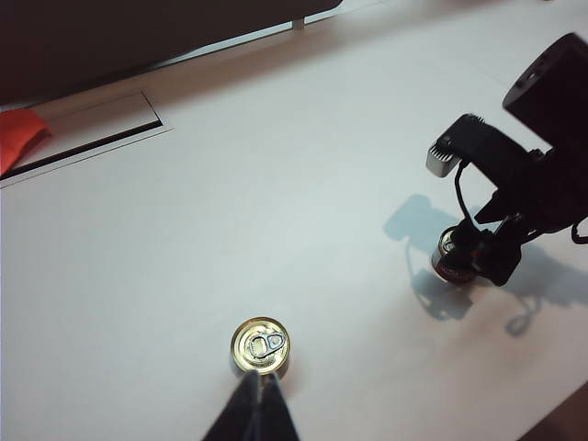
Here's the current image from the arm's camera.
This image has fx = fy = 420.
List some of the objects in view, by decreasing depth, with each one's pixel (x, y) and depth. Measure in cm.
1. black monitor: [50, 49], 58.3 cm
2. orange cloth: [20, 129], 57.9 cm

